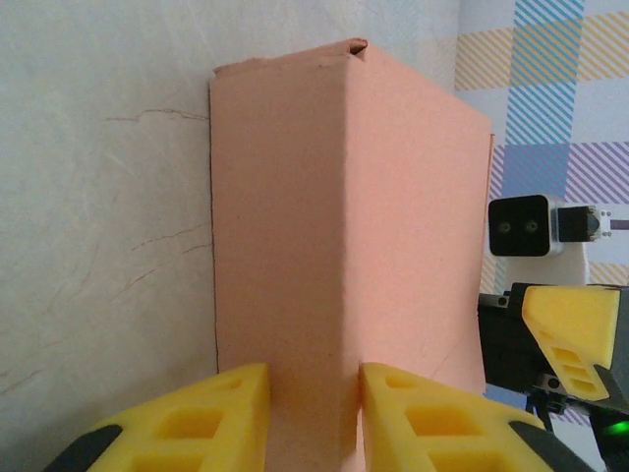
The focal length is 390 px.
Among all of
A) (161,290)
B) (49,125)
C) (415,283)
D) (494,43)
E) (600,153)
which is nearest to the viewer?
(49,125)

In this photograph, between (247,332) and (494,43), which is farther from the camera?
(494,43)

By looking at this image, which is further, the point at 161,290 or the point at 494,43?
the point at 494,43

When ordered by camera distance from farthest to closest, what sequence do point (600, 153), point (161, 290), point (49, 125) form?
point (600, 153) → point (161, 290) → point (49, 125)

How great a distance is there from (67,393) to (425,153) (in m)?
0.108

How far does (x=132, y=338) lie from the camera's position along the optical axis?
3.16 inches

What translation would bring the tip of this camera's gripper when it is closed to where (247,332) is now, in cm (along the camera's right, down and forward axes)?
(-1.6, -1.1, 0.4)

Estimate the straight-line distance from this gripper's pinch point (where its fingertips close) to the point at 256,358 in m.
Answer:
0.015

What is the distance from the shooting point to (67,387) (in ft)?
0.224

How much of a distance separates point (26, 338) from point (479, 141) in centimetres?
18.0

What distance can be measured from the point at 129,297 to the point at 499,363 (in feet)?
0.778

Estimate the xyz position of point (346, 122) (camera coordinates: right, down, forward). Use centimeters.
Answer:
(0.7, -2.2, 7.5)

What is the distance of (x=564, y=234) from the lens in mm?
247

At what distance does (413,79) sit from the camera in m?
0.103

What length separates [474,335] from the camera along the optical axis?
22.5 centimetres

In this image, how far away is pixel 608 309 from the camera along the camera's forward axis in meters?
0.162

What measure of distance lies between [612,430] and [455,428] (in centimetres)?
29.0

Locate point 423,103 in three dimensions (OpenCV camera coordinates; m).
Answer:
(0.033, -0.039, 0.112)

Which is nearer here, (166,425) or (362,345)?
(166,425)

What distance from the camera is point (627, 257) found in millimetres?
545

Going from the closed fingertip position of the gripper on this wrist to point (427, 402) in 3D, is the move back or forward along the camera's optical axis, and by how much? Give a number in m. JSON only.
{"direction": "back", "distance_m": 0.023}

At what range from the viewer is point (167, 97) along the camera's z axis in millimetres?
84

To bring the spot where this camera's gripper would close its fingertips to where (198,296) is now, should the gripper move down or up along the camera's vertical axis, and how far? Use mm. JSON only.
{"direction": "up", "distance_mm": 20}

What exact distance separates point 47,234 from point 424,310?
0.383 feet

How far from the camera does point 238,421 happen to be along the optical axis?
6.4cm

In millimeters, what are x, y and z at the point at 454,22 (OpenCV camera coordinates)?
(194, -286, 508)

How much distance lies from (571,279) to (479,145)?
0.134 m
